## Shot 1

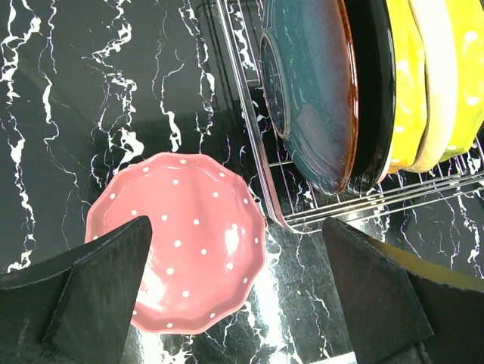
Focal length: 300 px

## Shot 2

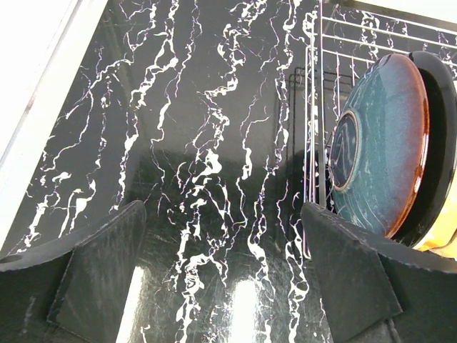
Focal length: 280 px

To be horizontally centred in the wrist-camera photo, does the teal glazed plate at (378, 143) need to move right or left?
left
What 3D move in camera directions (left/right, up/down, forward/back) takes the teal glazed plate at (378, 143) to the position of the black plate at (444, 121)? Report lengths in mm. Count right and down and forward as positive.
(36, -14, -31)
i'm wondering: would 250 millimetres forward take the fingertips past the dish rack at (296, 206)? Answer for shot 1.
Yes
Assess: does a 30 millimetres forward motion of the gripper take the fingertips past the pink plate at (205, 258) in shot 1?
No
